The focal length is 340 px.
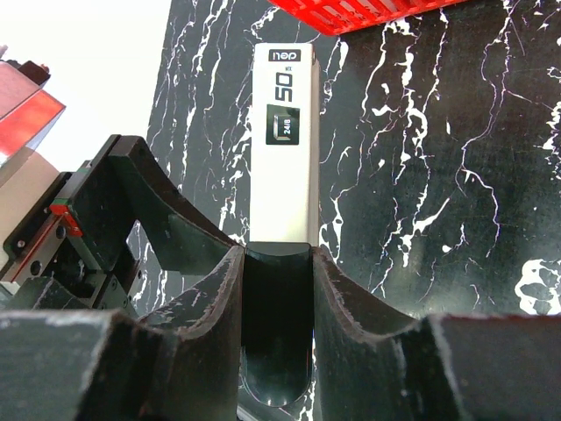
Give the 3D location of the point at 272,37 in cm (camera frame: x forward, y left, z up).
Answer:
(40.0, 1.4, 20.7)

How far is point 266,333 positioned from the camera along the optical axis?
0.433ft

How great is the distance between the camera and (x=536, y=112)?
23.6 centimetres

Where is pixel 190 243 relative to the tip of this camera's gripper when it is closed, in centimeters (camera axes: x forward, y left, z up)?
(6.9, 5.8, 0.1)

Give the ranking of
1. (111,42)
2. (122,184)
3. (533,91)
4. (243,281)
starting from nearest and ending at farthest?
1. (243,281)
2. (122,184)
3. (533,91)
4. (111,42)

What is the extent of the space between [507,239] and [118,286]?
257 millimetres

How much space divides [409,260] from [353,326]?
9.08 inches

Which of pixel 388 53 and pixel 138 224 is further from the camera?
pixel 138 224

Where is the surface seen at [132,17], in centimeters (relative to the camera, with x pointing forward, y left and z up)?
(53.7, 23.9, 31.2)

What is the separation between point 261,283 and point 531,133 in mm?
226

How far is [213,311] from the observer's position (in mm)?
81

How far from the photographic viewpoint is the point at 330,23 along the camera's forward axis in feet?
1.026

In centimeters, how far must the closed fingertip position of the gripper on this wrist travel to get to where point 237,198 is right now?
27.1

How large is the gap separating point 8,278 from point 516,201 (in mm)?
292

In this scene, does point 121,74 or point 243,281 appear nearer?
point 243,281

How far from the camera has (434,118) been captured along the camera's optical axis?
0.913 feet

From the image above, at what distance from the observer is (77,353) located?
0.032 meters

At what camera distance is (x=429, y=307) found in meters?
0.268

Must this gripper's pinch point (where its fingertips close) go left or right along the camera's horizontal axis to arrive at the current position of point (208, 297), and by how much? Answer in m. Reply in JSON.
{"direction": "left", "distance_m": 0.018}

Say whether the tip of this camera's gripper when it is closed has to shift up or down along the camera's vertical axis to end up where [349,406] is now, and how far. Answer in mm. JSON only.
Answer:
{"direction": "down", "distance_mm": 18}

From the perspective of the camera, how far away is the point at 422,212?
278 millimetres

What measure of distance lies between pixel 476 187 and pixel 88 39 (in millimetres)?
552

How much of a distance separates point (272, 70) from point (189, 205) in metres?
0.108

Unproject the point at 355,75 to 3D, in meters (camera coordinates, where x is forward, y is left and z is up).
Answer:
(0.327, -0.068, 0.132)

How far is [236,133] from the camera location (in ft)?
1.389

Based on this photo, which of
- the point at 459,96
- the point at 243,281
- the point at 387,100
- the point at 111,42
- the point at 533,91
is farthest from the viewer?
the point at 111,42

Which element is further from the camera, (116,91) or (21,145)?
(116,91)
